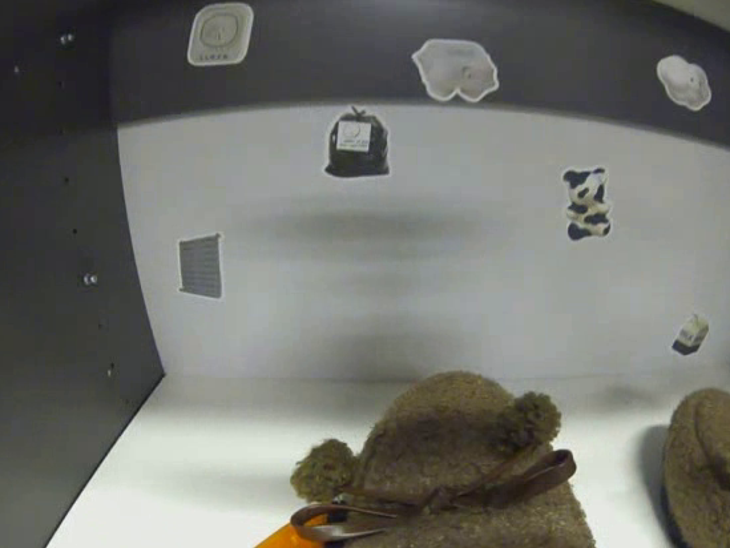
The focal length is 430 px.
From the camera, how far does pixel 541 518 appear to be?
8.7cm

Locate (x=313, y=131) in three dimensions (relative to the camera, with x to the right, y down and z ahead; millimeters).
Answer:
(-30, -97, 240)

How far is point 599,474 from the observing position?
20.3 centimetres

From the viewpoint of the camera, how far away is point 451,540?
8.4cm

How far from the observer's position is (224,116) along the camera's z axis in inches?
9.23

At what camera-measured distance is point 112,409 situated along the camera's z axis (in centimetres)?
23.3

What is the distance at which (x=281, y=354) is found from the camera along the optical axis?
306 mm

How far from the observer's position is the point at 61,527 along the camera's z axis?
0.15 m

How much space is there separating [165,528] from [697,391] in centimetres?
31.2

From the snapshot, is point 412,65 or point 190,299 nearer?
point 412,65

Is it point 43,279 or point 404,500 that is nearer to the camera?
point 404,500

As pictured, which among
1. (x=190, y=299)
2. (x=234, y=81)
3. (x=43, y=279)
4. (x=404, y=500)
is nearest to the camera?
(x=404, y=500)

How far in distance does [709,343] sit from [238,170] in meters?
0.43

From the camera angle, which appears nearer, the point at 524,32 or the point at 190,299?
the point at 524,32

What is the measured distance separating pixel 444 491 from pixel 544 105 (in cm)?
24.2

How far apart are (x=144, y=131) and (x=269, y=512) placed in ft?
0.89

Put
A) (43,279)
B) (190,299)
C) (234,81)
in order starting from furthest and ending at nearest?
1. (190,299)
2. (234,81)
3. (43,279)

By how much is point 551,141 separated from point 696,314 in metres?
0.22

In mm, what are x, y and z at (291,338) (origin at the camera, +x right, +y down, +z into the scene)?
(-53, 53, 300)

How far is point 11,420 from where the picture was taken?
13.9cm

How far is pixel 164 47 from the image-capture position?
21.2cm

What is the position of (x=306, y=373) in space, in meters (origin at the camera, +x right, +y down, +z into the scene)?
(-0.044, 0.085, 0.312)

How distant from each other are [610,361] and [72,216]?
0.41m
